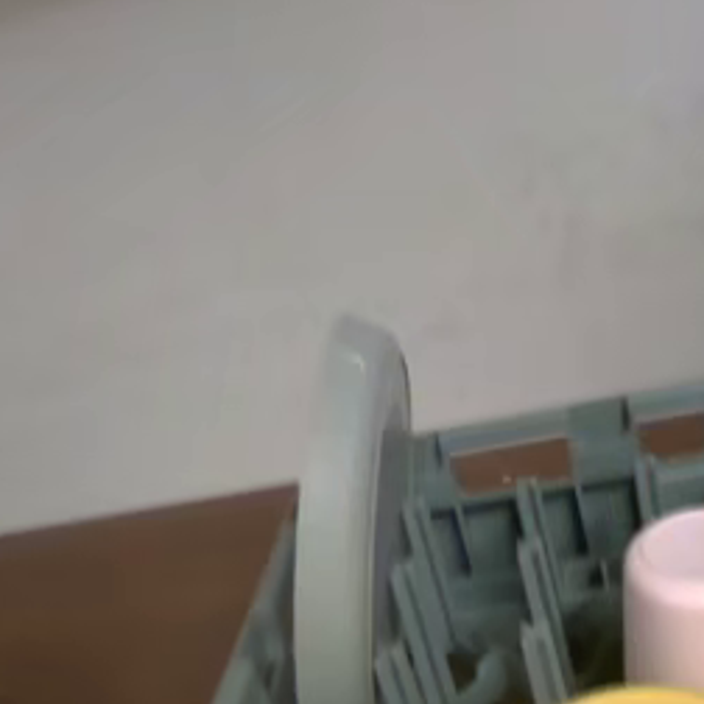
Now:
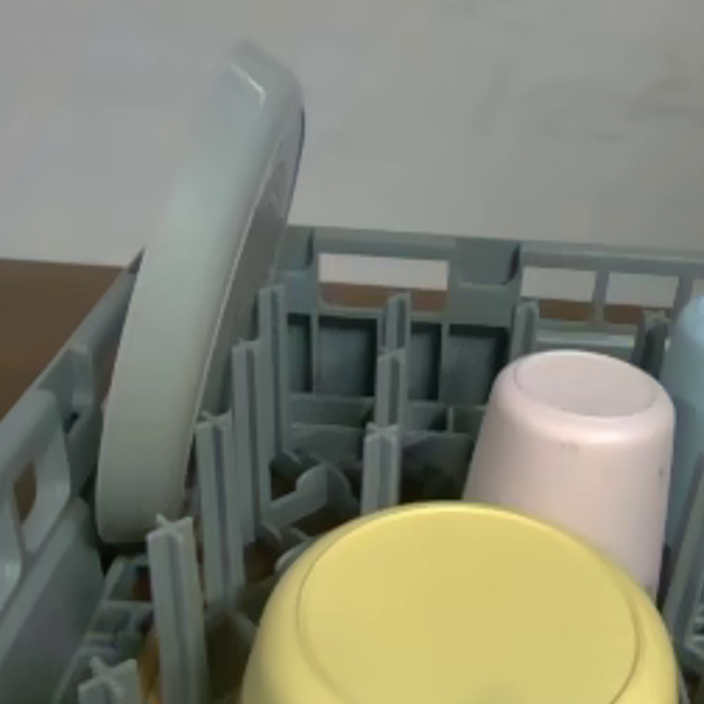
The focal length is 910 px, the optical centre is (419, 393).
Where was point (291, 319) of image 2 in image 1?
[437, 516]
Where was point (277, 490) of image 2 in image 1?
[461, 682]
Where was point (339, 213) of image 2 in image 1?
[460, 389]
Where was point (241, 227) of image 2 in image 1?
[371, 477]
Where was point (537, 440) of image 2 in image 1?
[673, 612]
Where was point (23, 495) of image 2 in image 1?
out of view
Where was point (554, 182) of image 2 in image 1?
[650, 309]
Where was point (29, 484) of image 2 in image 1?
out of view
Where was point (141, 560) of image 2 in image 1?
out of view
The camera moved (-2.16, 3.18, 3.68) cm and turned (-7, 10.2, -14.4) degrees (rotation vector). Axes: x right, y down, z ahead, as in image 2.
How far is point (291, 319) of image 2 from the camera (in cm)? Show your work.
Match in image 1: (437, 516)
Lens distortion: small
With the camera's turn undone = (437, 516) rotated by (7, -10.2, 14.4) degrees = (258, 386)
Parallax in y = 386 - 319 = 67 px
Pixels from centre = 386 - 393 = -7 px
Depth = (focal length * move down - pixels from centre * move ahead) / parallax = (910 * 3.18 - (-7) * 3.68) / 67 = (2893.8 - (-25.76)) / 67 = 2919.56 / 67 = 43.6 cm
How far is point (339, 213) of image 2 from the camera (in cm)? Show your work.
Match in image 1: (460, 389)
Lens distortion: small
With the camera's turn undone = (460, 389) rotated by (7, -10.2, 14.4) degrees = (312, 268)
Parallax in y = 268 - 213 = 55 px
Pixels from centre = 268 - 393 = -125 px
Depth = (focal length * move down - pixels from centre * move ahead) / parallax = (910 * 3.18 - (-125) * 3.68) / 55 = (2893.8 - (-460)) / 55 = 3353.8 / 55 = 61.0 cm
